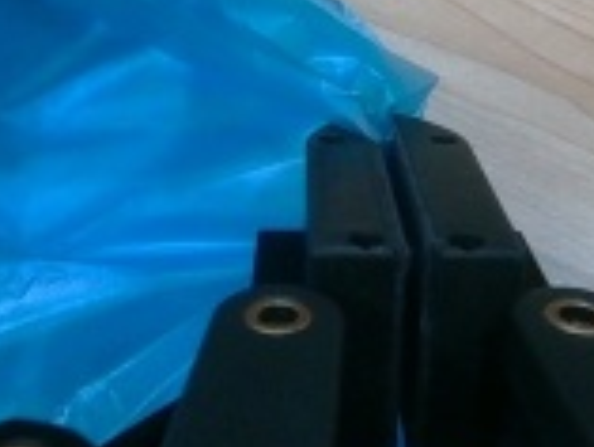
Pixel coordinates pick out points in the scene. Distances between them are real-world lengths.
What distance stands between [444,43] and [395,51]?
1.1cm

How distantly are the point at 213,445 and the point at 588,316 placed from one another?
0.037 m

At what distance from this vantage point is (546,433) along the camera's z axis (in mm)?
66

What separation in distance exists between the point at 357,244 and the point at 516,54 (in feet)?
0.362

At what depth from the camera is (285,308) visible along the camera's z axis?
0.251ft

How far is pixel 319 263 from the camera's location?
0.081 m

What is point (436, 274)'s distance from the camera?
0.080 m

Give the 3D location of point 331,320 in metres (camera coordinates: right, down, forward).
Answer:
(0.003, 0.008, 0.074)

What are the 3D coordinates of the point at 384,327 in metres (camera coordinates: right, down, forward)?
(0.009, 0.010, 0.082)

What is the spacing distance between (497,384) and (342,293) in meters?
0.017

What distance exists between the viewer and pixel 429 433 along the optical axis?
0.273 feet

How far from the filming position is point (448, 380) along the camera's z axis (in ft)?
0.270

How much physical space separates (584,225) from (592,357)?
0.102 metres

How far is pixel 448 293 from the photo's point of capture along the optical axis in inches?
3.17

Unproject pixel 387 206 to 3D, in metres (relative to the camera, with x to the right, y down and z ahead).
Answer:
(0.010, -0.002, 0.091)

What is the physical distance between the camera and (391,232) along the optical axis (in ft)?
0.280

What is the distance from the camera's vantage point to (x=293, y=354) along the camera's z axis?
0.069m
